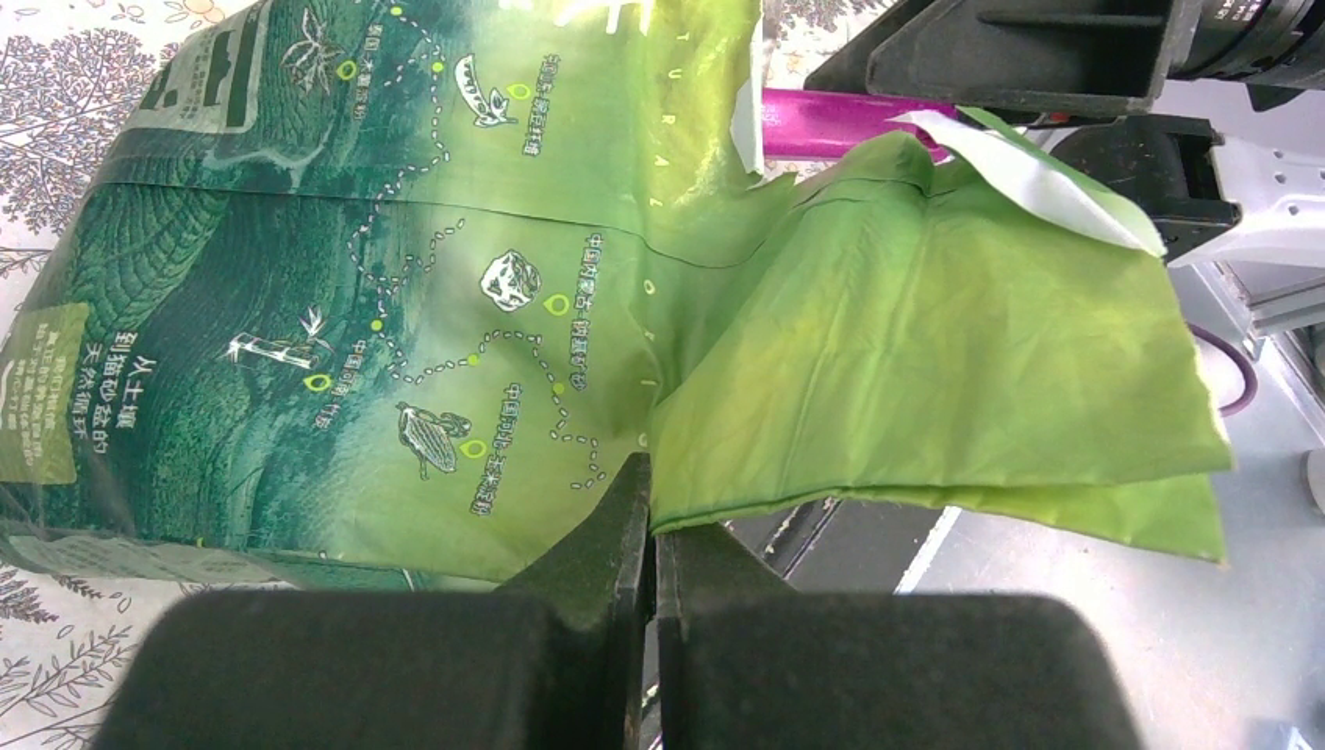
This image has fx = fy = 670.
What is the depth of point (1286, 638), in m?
0.531
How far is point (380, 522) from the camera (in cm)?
14.2
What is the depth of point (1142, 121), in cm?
35.6
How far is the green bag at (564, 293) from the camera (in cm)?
14.5
